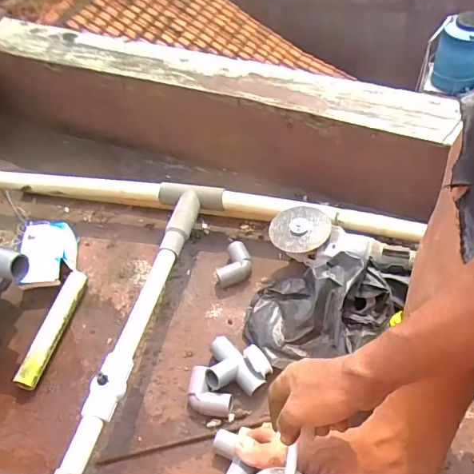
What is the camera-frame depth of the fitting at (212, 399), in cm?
68.3
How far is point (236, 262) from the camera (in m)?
0.790
